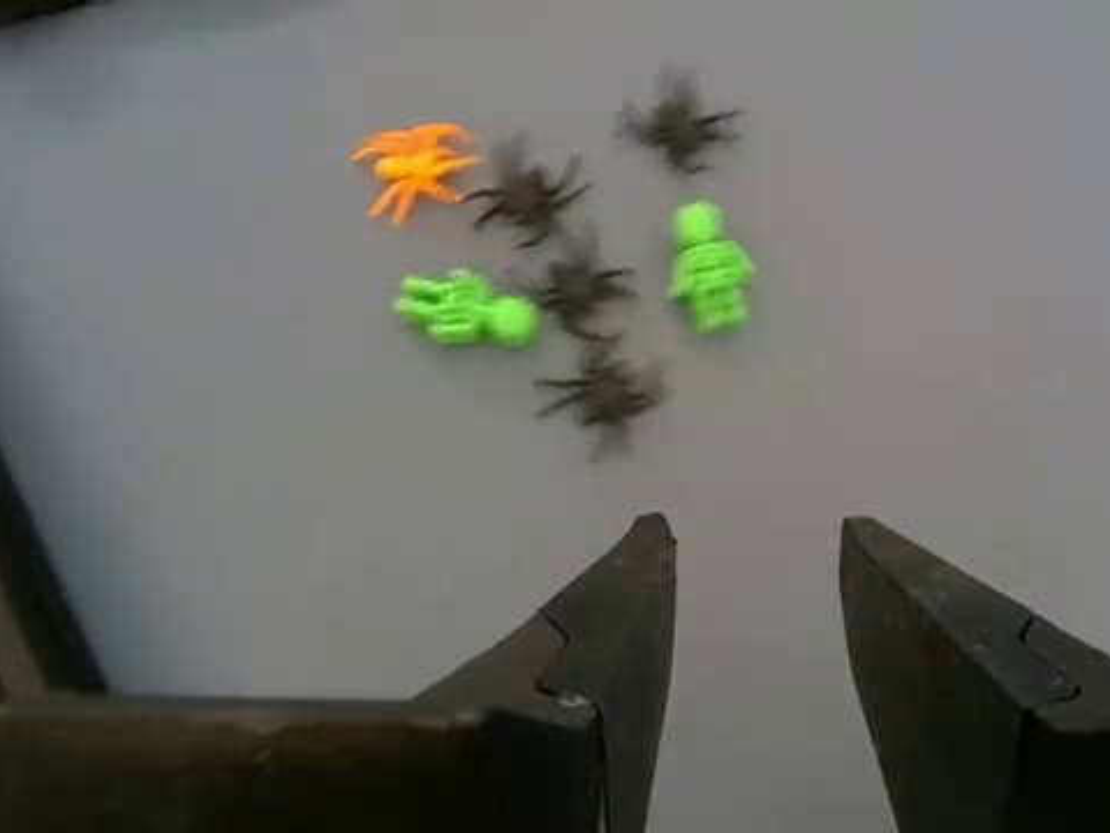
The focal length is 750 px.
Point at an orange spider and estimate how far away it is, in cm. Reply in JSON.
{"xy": [415, 163], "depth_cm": 19.9}
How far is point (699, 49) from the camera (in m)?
0.219
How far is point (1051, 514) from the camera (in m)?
0.196
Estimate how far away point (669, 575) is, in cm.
8.9
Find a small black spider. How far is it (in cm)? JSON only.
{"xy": [616, 392], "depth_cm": 19.1}
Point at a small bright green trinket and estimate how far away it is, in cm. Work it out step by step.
Location: (713, 264)
Edges: (674, 264), (752, 271)
Apparent size = sqrt((752 - 674)^2 + (271 - 264)^2) = 78 px
Actual size: about 2.1 cm
Depth = focal length * actual size / apparent size = 750 * 2.1 / 78 = 20.2 cm
